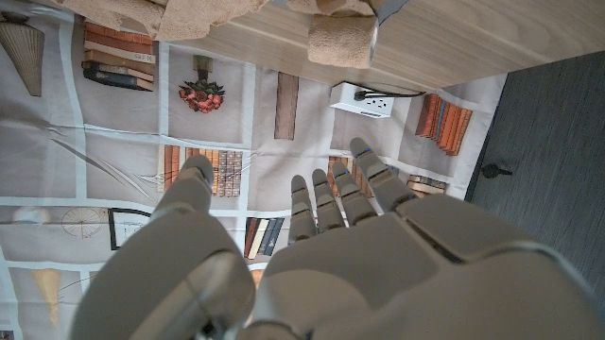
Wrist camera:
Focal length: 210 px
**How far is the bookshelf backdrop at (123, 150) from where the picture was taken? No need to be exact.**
~19 in

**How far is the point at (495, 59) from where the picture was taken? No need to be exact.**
~11 in

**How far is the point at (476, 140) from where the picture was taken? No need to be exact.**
~24 in

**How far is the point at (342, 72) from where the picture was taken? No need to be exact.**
~17 in

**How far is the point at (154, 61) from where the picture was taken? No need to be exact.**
~18 in

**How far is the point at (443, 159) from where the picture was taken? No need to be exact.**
~24 in

